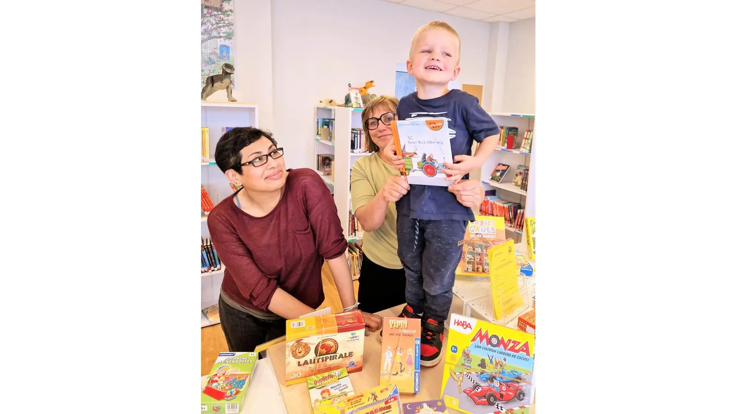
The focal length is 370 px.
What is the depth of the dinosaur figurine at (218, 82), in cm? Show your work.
Endpoints: (228, 63), (228, 101)
Actual size ≈ 27.9 cm
Size in the image = 101 - 63 = 38 px
Distance from the camera = focal length × actual size / size in the image = 370 × 27.9 / 38 = 271.7 cm
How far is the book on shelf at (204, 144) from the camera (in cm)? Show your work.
Endpoints: (205, 127), (205, 161)
Actual size ≈ 23.1 cm
Size in the image = 161 - 127 = 34 px
Distance from the camera = focal length × actual size / size in the image = 370 × 23.1 / 34 = 251.4 cm
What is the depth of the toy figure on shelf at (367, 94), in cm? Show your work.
Endpoints: (366, 81), (366, 105)
Actual size ≈ 21.2 cm
Size in the image = 105 - 81 = 24 px
Distance from the camera = focal length × actual size / size in the image = 370 × 21.2 / 24 = 326.8 cm
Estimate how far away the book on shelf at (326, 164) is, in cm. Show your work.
Endpoints: (325, 154), (325, 175)
Actual size ≈ 21.2 cm
Size in the image = 175 - 154 = 21 px
Distance from the camera = focal length × actual size / size in the image = 370 × 21.2 / 21 = 373.5 cm
